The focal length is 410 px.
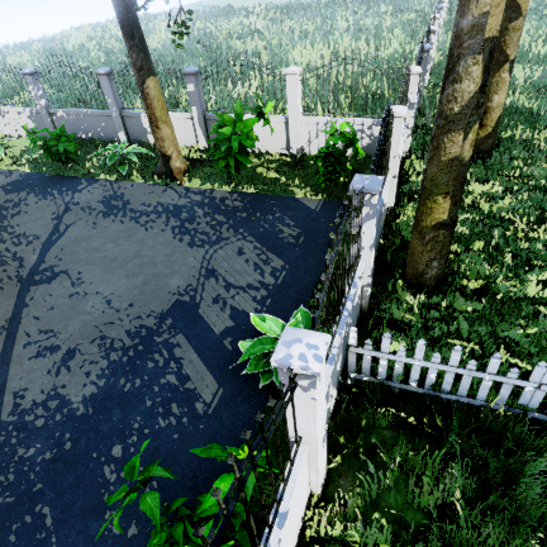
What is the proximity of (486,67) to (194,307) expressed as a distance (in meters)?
6.07

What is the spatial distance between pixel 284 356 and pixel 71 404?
15.1 ft

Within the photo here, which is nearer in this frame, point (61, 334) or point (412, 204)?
point (61, 334)

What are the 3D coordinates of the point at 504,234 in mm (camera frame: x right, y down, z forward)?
(4782, -785, 8302)

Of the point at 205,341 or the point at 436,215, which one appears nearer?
the point at 436,215

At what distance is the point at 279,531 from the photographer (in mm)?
3574

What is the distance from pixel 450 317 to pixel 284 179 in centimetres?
695

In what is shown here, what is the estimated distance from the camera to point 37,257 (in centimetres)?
985

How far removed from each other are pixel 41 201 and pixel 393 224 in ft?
33.3

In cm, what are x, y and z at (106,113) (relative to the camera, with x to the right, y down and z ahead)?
(-593, -569, 1482)

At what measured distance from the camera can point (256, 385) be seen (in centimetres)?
634

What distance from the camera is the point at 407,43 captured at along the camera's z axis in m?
21.8

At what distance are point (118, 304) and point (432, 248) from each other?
6042 mm

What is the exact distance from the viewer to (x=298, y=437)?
4.20m

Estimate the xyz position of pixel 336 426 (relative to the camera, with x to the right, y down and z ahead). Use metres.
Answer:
(0.90, 2.19, 5.71)

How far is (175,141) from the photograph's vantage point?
1226 centimetres

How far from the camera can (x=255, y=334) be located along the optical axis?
7200 millimetres

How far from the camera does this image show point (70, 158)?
13491 millimetres

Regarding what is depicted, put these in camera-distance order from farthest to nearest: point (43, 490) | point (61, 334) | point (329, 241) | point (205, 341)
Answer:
point (329, 241), point (61, 334), point (205, 341), point (43, 490)

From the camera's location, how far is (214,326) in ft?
24.5

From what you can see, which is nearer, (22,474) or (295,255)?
(22,474)

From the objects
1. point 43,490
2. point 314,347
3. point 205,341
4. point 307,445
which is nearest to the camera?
point 314,347

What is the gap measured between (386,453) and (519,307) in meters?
3.55
